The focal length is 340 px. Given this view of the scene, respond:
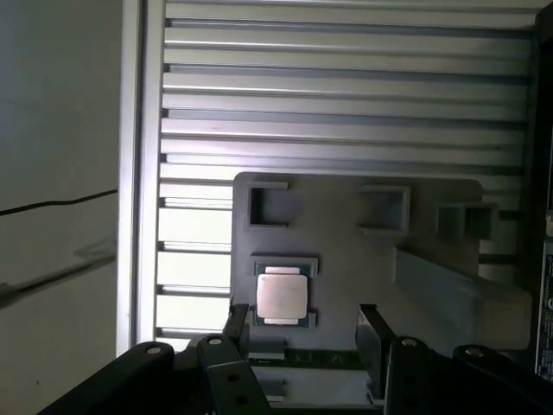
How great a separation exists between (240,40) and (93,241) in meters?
1.07

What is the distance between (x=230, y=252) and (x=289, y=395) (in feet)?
0.46

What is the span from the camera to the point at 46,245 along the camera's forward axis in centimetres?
116.2

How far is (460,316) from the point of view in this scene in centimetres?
17.1

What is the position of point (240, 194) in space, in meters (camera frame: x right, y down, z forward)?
(-0.032, -0.015, 0.298)

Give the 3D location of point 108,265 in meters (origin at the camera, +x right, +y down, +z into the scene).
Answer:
(-0.577, 0.185, 1.160)

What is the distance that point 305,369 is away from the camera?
27.8 cm

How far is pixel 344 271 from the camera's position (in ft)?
0.98

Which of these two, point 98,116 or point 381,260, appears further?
point 98,116

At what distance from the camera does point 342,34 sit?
0.30 m

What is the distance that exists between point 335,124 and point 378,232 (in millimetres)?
104

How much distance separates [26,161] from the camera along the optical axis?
1147mm

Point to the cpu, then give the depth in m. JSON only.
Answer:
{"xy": [282, 295], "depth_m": 0.286}

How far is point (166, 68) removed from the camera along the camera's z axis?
304 millimetres

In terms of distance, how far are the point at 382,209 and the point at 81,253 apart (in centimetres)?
116.0

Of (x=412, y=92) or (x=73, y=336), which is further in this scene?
(x=73, y=336)

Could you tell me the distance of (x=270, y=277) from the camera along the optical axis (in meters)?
0.29
